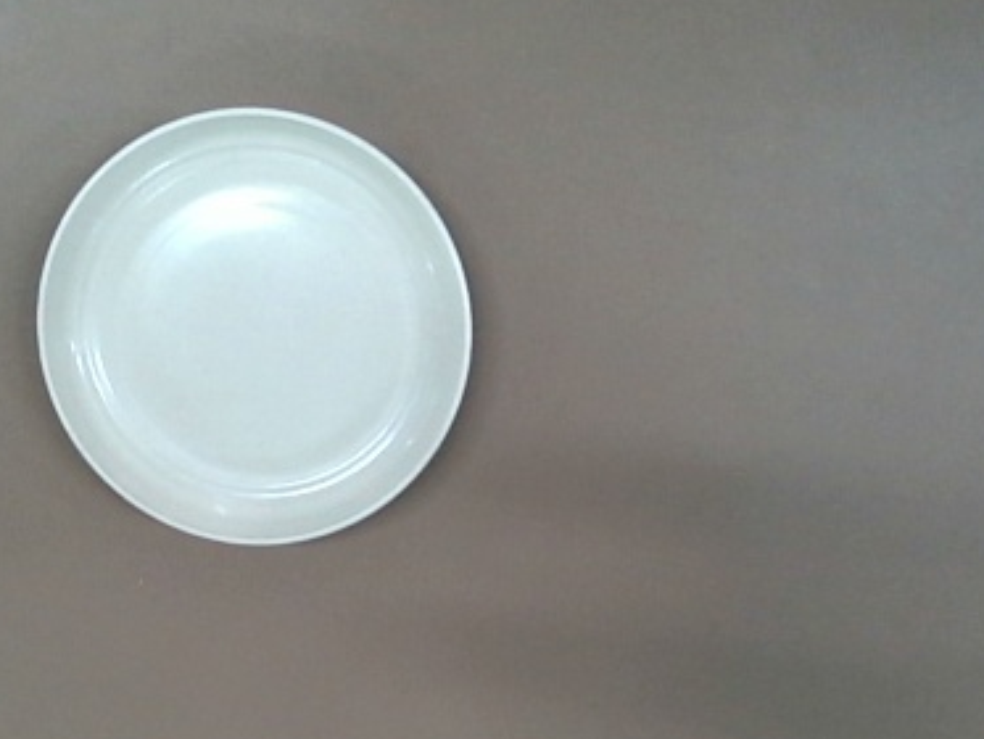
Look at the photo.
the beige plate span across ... 19.9 centimetres
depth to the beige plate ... 48.5 centimetres
